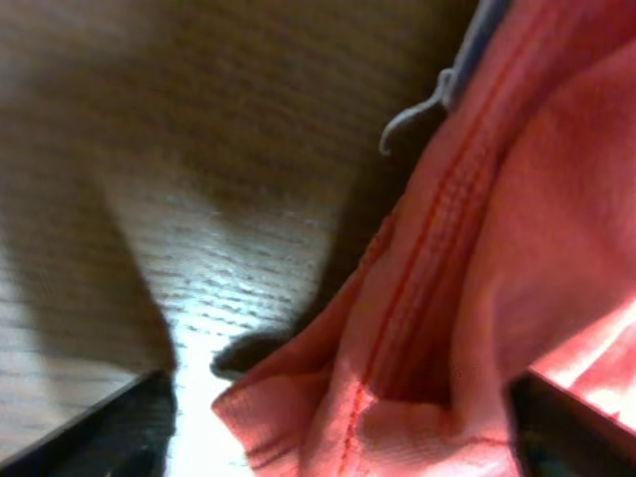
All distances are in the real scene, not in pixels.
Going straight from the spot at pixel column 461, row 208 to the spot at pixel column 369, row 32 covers 4 cm.
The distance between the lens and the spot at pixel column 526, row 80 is 8 cm.
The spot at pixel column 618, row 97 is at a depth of 8 cm.
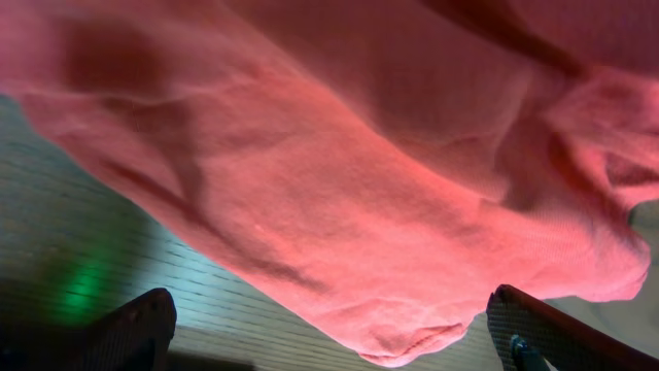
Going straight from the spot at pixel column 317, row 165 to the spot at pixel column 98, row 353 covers 8 cm.
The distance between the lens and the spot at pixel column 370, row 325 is 17 cm.
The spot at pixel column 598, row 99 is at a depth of 12 cm.
